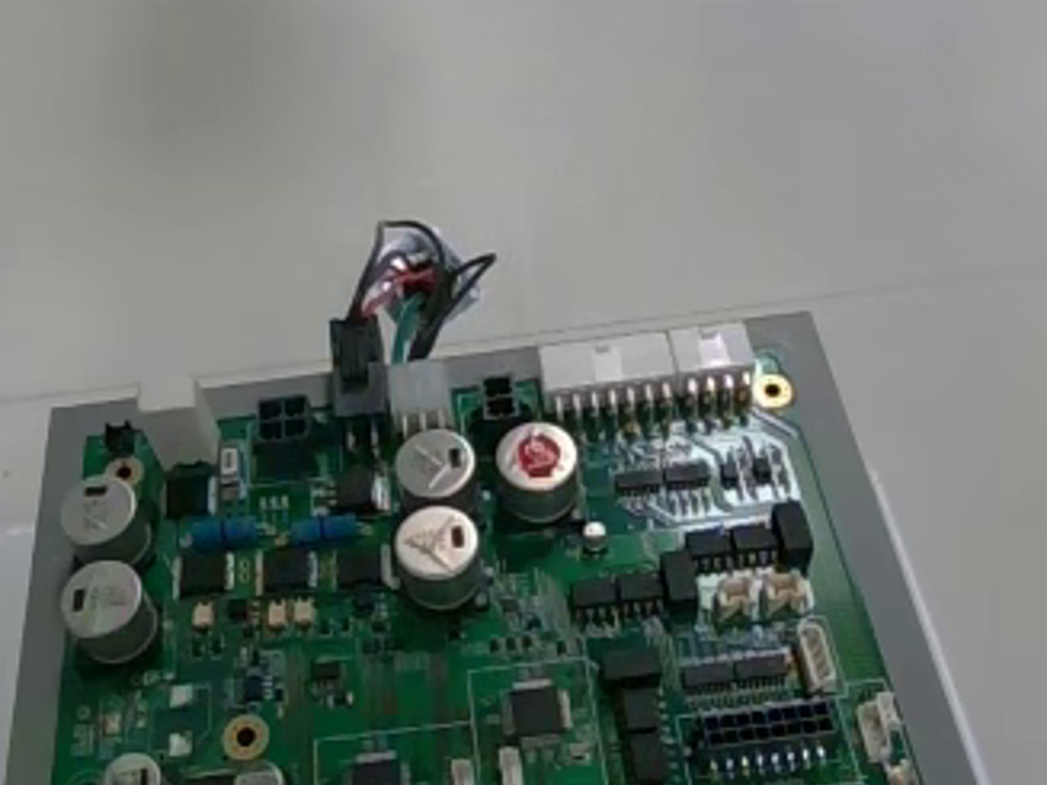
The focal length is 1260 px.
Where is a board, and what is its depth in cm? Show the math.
Position in the image: (779, 703)
Edges: (56, 748), (885, 666)
Size in pixels = √((885 − 56)² + (748 − 666)²) = 833 px
Physical size ≈ 17.2 cm
Depth = focal length × physical size ÷ size in pixels = 1260 × 17.2 ÷ 833 = 26.0 cm
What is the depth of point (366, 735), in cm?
25.9
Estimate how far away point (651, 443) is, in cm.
29.4
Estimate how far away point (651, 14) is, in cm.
63.2
